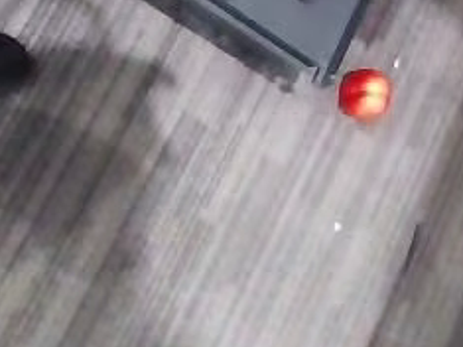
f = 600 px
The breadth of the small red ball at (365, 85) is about 2.4 inches.
